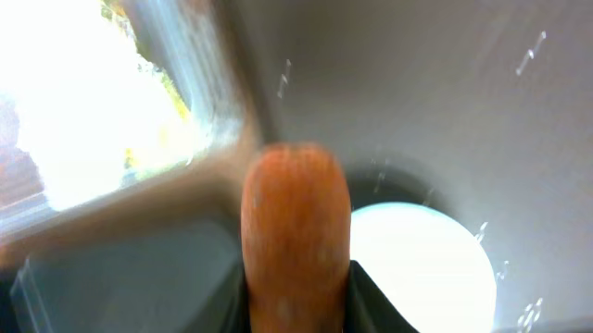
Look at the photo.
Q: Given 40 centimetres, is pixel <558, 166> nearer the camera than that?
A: Yes.
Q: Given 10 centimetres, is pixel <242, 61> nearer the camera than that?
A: No.
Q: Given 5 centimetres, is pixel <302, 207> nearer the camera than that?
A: No.
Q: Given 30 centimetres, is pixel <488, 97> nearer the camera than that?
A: Yes.
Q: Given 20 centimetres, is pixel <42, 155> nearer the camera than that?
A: No.
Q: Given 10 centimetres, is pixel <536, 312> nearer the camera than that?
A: No.
